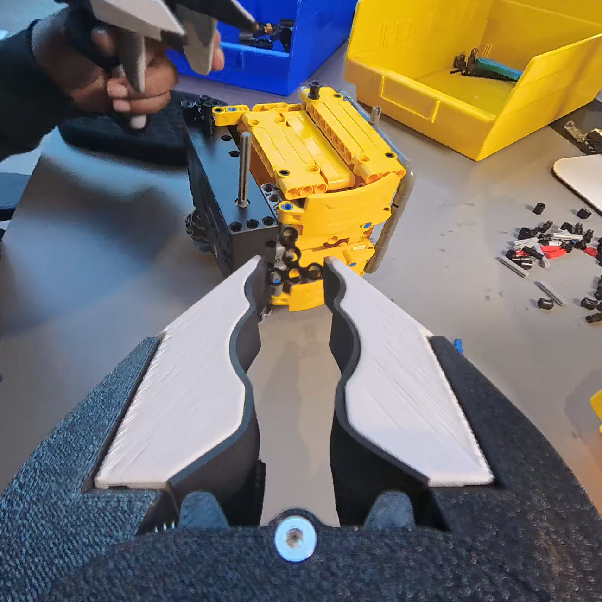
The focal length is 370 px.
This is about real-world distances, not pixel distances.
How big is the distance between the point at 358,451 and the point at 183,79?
57.1 cm

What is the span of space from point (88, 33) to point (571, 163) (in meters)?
0.451

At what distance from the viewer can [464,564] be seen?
49 mm

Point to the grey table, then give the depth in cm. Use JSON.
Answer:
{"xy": [87, 286], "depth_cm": 27.0}

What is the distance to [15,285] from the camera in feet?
0.878

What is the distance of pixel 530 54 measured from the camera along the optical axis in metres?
0.530

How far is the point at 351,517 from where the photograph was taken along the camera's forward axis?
7.13 inches

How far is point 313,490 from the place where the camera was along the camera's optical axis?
189 mm

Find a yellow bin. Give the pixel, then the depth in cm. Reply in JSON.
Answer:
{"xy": [481, 122], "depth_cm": 35.5}

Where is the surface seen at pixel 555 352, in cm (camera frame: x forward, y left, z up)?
(24.7, -16.8, -3.5)

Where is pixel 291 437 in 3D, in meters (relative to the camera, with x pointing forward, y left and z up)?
(0.205, 0.005, -0.075)

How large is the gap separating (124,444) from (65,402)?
18.1 cm

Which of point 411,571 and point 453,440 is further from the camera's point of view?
point 453,440

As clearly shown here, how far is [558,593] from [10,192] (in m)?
0.572

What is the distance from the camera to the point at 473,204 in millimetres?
348

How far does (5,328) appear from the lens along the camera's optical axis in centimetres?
24.4

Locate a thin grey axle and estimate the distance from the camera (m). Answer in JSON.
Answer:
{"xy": [243, 170], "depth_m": 0.178}

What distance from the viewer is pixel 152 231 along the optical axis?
310 millimetres
